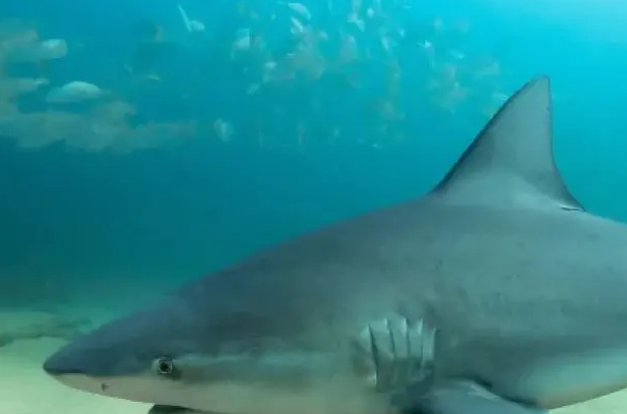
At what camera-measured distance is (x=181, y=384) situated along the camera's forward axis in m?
2.15

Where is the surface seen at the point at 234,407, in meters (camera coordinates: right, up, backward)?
(-0.24, -0.63, -2.21)

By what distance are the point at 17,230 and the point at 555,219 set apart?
5667 centimetres

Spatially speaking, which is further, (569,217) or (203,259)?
(203,259)

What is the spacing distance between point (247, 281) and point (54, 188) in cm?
5584

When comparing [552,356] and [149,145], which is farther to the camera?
[149,145]

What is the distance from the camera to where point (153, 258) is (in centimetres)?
4952

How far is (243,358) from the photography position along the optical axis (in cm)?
221

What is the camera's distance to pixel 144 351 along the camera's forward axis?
84.1 inches

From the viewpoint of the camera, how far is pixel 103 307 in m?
14.4

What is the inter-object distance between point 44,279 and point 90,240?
45.7 metres

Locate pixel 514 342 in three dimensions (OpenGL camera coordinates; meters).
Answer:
(0.80, -0.54, -2.70)

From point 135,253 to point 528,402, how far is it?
5587 cm

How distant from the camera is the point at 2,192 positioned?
46570mm

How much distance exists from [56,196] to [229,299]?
5617 cm

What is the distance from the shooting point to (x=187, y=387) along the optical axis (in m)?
2.16

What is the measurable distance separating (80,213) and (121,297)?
47618mm

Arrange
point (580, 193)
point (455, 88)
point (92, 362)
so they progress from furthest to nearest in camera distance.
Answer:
point (580, 193) → point (455, 88) → point (92, 362)

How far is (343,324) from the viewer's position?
2.42m

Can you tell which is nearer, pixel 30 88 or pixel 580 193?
pixel 30 88

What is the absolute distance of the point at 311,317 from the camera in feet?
7.83

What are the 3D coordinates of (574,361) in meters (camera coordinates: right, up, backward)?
(1.10, -0.65, -2.82)

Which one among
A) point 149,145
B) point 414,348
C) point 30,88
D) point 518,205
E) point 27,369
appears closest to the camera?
point 414,348
